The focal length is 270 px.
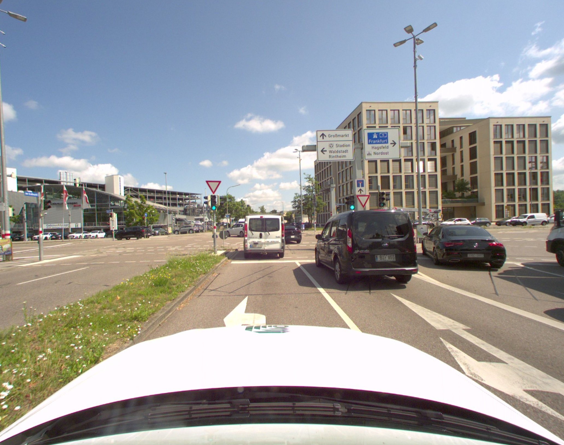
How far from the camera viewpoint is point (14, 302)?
518 cm

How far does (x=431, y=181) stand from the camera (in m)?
60.3

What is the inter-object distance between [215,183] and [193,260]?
5.70 m

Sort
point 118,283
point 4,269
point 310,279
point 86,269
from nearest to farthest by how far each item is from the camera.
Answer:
point 118,283 < point 310,279 < point 86,269 < point 4,269

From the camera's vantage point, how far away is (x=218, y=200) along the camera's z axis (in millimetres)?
56094

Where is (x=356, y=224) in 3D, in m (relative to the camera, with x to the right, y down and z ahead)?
(1.64, 0.05, 6.12)

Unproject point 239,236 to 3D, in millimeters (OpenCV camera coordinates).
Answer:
(-5030, 1623, 30304)

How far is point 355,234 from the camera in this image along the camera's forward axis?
6.17m

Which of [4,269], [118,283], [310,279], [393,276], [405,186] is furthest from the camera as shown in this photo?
[405,186]

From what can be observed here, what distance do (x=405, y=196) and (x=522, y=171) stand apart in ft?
89.7

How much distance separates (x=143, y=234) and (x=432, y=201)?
2263 inches

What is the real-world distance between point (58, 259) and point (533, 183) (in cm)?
7257

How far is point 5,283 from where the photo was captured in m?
7.22

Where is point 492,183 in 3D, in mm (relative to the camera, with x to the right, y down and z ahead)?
(45968, -8568, 62340)

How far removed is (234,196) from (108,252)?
39822 mm

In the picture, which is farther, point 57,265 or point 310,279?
point 57,265

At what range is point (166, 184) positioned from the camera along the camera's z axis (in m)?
42.3

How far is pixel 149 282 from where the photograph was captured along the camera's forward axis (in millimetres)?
6192

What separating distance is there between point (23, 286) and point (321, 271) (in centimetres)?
849

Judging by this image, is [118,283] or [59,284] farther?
[59,284]

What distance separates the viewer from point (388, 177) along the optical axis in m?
58.9

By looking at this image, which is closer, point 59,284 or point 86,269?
point 59,284

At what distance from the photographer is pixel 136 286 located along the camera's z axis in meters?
5.75
